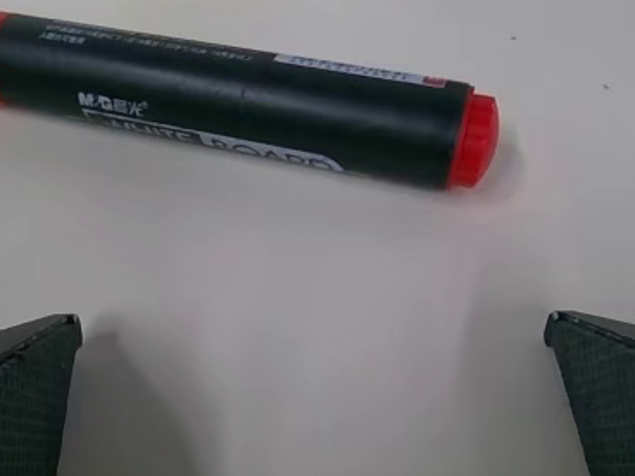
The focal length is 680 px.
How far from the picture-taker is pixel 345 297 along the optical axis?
107mm

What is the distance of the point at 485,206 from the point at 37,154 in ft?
0.267

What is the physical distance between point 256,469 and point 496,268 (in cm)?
4.9

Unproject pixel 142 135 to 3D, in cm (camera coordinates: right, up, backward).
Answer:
(-3.3, 1.9, -12.6)

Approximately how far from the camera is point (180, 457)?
9.1 centimetres

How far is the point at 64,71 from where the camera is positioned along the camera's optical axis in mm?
116

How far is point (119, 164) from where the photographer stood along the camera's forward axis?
12.3cm

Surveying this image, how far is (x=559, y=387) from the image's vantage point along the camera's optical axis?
0.327 ft

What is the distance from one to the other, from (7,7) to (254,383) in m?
0.102

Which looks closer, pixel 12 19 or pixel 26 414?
pixel 26 414

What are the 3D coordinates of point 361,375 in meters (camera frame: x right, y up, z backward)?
(0.006, -0.020, -0.100)

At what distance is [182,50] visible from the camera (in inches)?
4.51

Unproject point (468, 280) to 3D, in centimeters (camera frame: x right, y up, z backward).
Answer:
(2.4, -0.7, -11.0)

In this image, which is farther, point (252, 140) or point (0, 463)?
point (252, 140)

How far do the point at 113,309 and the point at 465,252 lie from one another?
5.7cm

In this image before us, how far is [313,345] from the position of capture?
4.02 inches

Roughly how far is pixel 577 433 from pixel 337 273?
1.64 inches

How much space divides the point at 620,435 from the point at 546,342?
0.022 m

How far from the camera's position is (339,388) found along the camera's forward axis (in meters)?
0.098

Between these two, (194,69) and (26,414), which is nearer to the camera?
(26,414)

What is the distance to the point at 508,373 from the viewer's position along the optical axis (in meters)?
0.101
